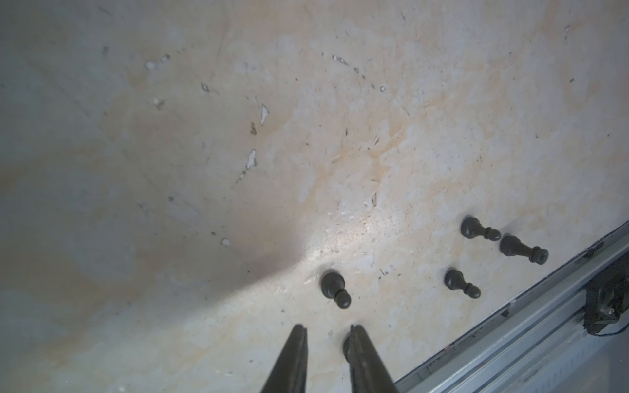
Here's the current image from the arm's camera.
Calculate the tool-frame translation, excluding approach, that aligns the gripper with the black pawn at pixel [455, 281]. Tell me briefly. You'd move 10.4 cm to the right and 3.7 cm down.
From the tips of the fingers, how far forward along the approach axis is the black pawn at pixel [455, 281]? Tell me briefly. Close to 6.3 cm.
